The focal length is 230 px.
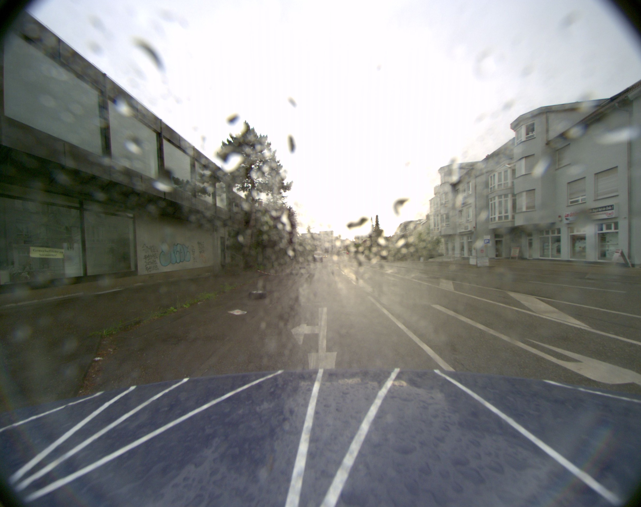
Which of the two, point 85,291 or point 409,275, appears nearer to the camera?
point 85,291

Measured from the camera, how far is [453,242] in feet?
101

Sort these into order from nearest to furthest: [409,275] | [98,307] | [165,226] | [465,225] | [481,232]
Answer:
[98,307], [165,226], [409,275], [481,232], [465,225]

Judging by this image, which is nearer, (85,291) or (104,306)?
(104,306)

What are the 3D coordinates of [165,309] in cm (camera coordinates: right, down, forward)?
(-460, 156, 661)

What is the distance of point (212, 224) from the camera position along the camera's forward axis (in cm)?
1514

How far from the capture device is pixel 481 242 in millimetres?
23309

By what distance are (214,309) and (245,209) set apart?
18290 mm

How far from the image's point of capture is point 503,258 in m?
23.1

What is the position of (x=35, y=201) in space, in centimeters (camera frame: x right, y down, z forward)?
(-971, -183, 764)

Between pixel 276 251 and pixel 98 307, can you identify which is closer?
pixel 98 307

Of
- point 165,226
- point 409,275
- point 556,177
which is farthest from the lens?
point 556,177

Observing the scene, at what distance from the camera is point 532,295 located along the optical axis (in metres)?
7.50

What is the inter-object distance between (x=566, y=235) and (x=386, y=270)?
520 inches

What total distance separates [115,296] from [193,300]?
9.66ft

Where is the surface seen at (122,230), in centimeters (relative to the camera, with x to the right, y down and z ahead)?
(-996, -127, 1122)

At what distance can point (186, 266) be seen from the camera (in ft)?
44.8

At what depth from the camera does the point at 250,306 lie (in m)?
7.19

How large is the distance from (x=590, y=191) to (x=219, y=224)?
985 inches

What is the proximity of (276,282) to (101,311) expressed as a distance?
26.1 feet

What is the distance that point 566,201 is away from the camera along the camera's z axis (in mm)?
16712

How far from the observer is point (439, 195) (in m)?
31.9

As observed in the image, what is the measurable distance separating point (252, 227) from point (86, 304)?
45.0ft
